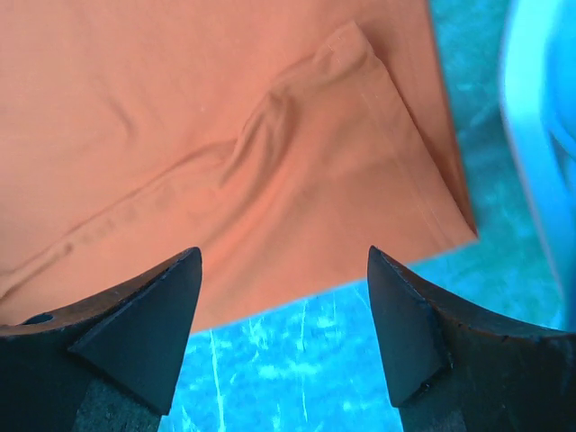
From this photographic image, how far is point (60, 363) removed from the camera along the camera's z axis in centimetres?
6.1

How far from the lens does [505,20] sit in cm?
17.3

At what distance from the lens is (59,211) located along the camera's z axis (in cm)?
27.5

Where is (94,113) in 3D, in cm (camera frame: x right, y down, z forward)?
(-13.7, -6.9, 24.0)

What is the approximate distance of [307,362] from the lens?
271 mm

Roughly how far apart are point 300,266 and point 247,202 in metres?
0.057

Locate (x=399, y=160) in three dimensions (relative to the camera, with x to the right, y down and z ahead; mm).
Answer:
(61, -31, 206)

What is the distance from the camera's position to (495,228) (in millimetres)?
207

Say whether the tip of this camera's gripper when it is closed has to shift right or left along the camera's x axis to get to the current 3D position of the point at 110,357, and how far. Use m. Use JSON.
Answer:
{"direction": "left", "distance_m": 0.036}

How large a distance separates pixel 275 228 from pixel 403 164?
91mm

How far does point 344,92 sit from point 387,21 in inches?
1.63

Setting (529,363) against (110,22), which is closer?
(529,363)

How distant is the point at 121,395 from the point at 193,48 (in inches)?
7.60

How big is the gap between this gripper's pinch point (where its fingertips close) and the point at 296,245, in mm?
90

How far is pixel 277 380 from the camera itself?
0.284m

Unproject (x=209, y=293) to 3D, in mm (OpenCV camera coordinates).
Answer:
(-65, 61, 269)

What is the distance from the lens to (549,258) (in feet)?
0.405

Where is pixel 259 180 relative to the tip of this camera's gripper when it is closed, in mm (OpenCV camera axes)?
(-18, -40, 80)

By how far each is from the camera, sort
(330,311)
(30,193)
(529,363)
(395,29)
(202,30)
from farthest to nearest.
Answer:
1. (30,193)
2. (330,311)
3. (202,30)
4. (395,29)
5. (529,363)

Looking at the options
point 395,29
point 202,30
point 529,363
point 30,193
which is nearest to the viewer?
point 529,363

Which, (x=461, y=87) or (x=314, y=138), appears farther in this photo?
(x=314, y=138)

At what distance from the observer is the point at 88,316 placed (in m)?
0.077

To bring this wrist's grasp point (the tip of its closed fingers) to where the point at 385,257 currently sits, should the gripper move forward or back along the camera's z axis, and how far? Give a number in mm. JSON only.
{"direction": "back", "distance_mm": 21}

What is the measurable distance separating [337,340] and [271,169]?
0.438 ft

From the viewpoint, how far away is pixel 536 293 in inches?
8.42

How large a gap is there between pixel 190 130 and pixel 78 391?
0.187 metres

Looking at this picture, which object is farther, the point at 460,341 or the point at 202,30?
the point at 202,30
